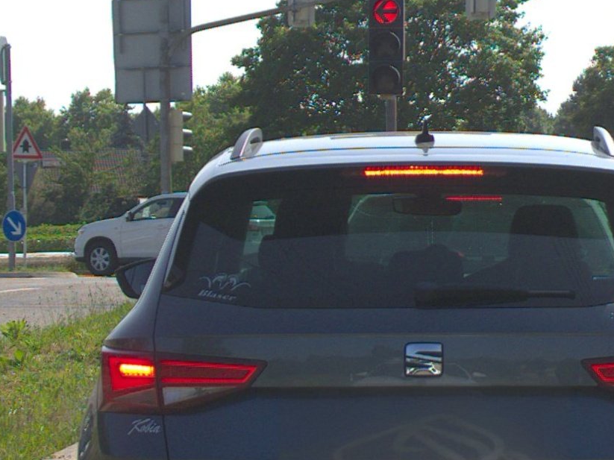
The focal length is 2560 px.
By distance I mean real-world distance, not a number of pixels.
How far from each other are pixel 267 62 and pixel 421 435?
65.9 meters

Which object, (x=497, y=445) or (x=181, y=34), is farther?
(x=181, y=34)

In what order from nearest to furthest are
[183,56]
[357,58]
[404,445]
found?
[404,445]
[183,56]
[357,58]

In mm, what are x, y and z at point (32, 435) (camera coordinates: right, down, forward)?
(-1371, 1020, 12848)

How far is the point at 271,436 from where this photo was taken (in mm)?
6064

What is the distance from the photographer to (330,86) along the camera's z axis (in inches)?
2928

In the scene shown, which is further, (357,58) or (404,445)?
(357,58)

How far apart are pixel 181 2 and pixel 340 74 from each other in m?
15.2

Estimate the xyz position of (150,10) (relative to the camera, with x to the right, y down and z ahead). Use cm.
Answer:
(-337, -469, 5520)

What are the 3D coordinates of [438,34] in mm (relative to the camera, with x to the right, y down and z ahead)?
(3550, -5259, 69026)

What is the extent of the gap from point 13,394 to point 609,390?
31.5ft

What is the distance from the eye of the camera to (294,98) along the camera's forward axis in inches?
2779

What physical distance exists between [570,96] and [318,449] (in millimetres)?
66936

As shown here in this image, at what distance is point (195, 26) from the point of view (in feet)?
179

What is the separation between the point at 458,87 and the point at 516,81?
4.18 meters

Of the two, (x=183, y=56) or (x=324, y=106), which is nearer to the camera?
(x=183, y=56)

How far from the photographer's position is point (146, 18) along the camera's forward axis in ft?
181

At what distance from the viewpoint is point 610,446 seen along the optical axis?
5.96m

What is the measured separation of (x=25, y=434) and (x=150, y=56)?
42.9 meters

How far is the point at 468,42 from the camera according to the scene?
229 feet

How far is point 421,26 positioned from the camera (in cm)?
6952

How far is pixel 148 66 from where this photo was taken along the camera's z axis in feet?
181

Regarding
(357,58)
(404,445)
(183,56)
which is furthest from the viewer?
(357,58)
